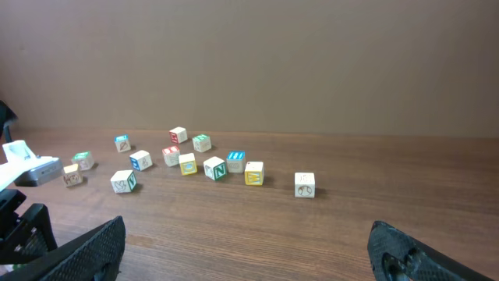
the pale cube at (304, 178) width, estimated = 3.0 cm
